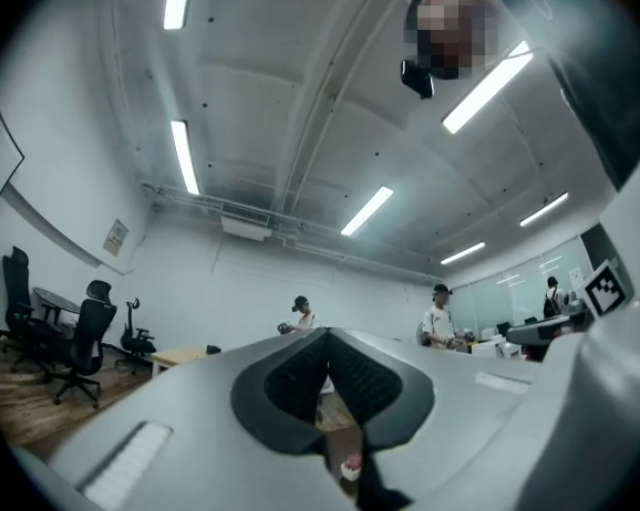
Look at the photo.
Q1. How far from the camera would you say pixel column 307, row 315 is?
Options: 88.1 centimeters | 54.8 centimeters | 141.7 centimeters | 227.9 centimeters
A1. 227.9 centimeters

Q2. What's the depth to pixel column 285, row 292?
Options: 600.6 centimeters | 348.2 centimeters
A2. 348.2 centimeters

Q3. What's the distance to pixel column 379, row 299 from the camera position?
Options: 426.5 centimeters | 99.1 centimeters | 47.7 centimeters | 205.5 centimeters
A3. 426.5 centimeters

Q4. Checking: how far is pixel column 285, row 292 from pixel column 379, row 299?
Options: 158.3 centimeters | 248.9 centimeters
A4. 248.9 centimeters

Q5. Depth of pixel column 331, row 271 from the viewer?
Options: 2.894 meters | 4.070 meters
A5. 4.070 meters

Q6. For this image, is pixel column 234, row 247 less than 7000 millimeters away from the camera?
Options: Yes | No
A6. Yes

